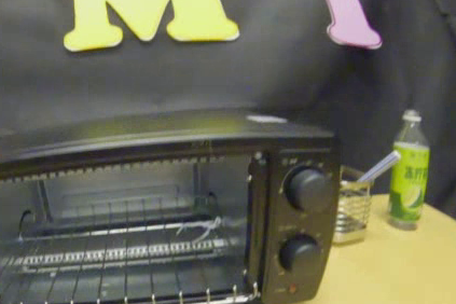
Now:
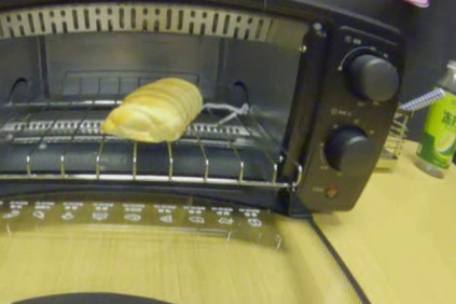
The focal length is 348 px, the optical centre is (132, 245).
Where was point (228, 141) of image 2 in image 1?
[206, 253]
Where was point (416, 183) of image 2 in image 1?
[387, 244]
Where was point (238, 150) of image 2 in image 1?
[216, 259]
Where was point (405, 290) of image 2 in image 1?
out of view
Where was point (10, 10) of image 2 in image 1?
[11, 177]
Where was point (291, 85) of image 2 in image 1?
[246, 208]
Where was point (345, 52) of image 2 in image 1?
[284, 174]
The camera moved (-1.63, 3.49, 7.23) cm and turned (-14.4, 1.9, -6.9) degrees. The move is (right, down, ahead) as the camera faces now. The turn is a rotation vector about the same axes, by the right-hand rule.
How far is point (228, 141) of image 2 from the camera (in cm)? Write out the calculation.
Match in image 1: (206, 253)
Lens distortion: too large to triangulate
Depth ≈ 27.3 cm
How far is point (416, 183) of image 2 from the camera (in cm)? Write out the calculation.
Match in image 1: (387, 244)
Lens distortion: too large to triangulate
Depth ≈ 33.9 cm
